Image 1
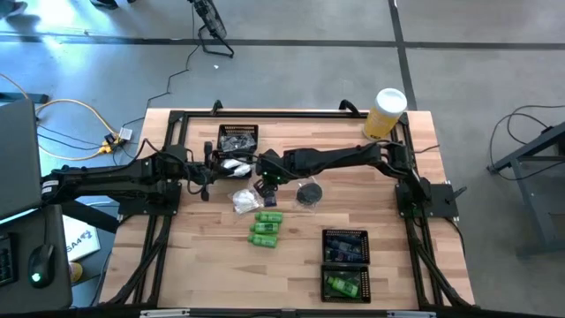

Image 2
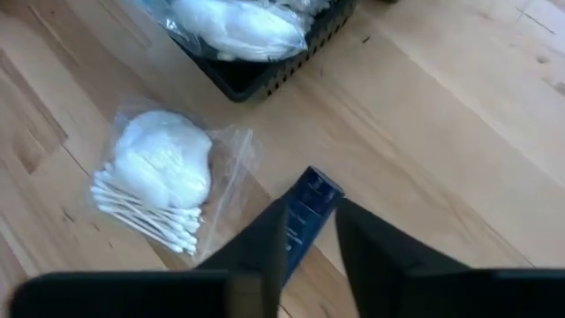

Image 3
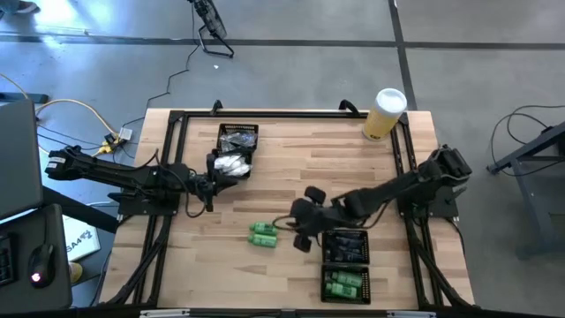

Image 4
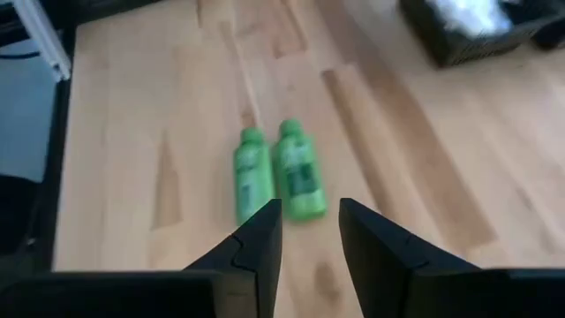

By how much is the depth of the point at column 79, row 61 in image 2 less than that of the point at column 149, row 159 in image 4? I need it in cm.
8.3 centimeters.
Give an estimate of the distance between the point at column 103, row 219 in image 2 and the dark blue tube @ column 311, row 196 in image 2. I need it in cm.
About 15.7 centimeters.
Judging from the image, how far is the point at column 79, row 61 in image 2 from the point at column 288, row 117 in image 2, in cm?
About 18.1 centimeters.
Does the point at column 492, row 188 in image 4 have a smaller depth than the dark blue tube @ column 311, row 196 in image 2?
No.
